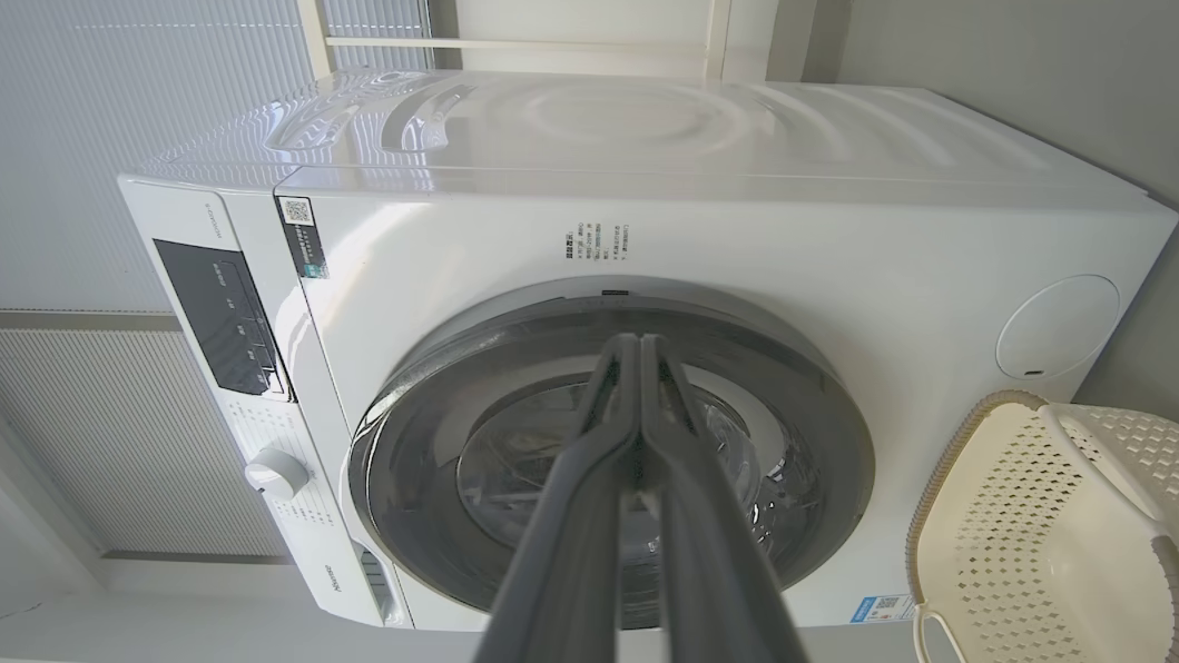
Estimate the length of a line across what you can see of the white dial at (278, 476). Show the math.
True size ~ 5.1 cm
Edges: (256, 455), (295, 493)
Size in the image = sqrt((295 - 256)**2 + (493 - 455)**2) = 54 px
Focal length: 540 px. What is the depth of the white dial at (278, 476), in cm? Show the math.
Distance from the camera = focal length * true size / size in the image = 540 * 5.1 / 54 = 51.0 cm
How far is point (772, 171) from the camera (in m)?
0.425
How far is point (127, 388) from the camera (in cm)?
145.1
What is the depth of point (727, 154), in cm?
45.8
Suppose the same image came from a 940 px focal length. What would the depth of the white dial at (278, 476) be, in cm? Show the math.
Distance from the camera = focal length * true size / size in the image = 940 * 5.1 / 54 = 88.8 cm
